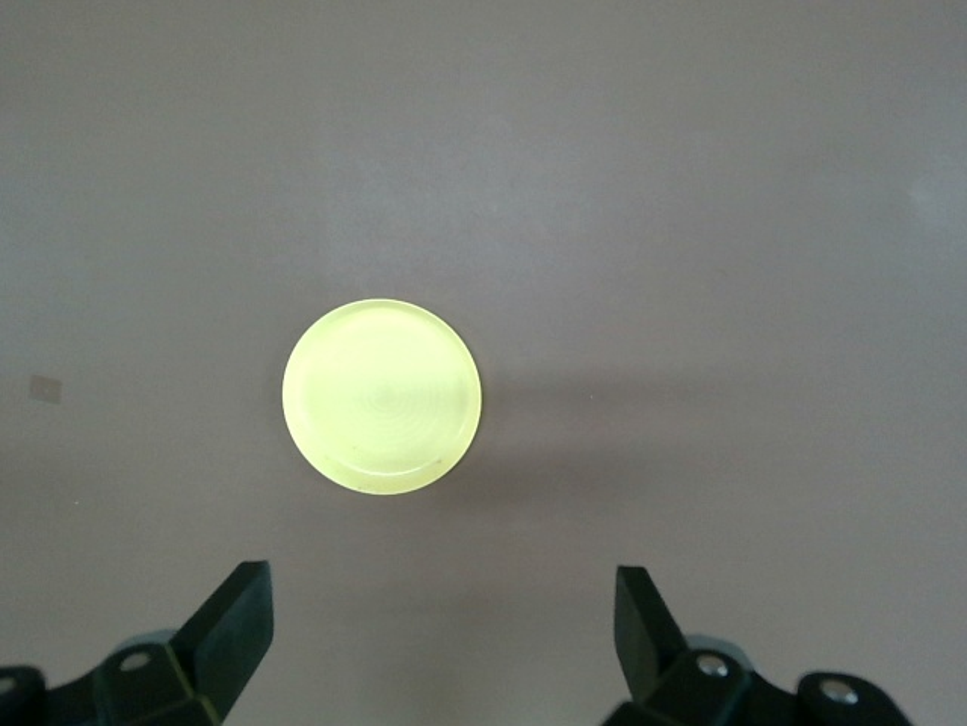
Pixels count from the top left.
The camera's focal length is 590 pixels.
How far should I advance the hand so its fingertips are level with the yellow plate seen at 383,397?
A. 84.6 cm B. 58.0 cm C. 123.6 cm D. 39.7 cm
D.
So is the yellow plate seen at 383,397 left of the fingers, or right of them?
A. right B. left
B.
